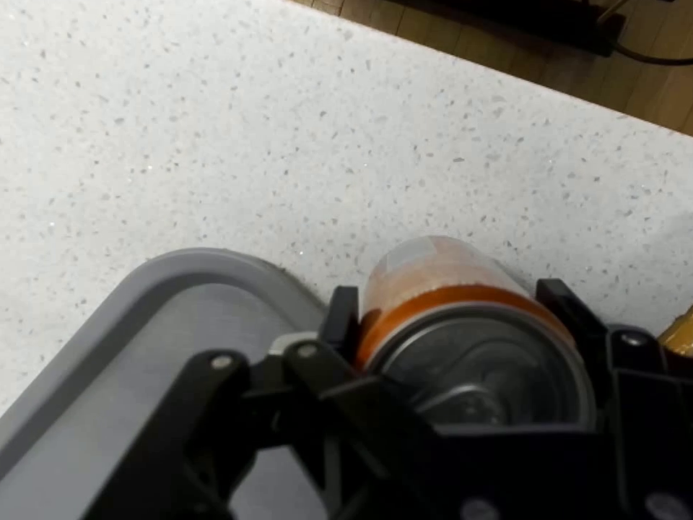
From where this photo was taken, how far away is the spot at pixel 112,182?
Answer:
24.1 cm
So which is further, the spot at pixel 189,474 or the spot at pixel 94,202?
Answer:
the spot at pixel 94,202
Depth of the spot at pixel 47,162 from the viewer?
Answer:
24.2 cm
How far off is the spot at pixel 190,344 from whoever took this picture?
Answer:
25.2 cm
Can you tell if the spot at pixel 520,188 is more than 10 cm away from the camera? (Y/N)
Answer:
Y
